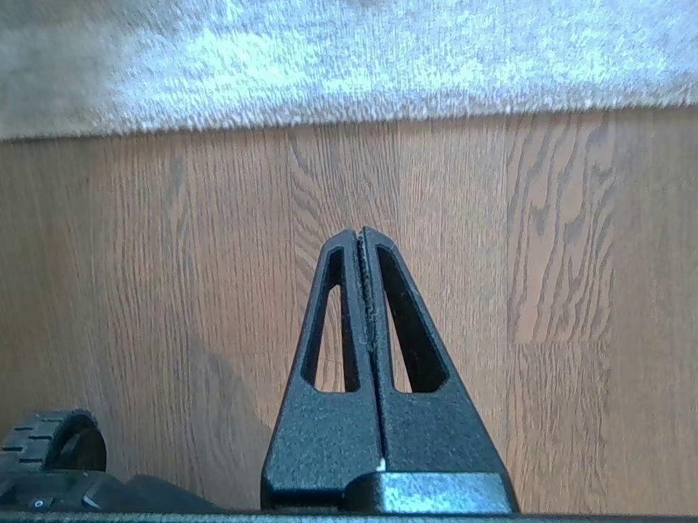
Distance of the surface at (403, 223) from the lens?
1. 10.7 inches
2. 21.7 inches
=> 2. 21.7 inches
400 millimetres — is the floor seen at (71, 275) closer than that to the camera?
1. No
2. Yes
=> 1. No
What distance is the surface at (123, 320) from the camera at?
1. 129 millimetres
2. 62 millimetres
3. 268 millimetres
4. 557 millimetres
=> 4. 557 millimetres
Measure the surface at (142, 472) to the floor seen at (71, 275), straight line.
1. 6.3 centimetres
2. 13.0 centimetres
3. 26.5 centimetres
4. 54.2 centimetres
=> 3. 26.5 centimetres
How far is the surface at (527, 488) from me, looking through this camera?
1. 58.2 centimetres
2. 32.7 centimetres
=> 1. 58.2 centimetres
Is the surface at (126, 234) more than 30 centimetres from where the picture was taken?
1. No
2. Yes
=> 2. Yes
